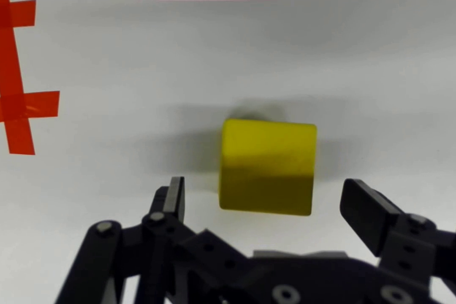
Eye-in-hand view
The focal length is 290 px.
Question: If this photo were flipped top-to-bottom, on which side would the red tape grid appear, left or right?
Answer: left

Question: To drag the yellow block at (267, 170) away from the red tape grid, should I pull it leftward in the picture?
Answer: no

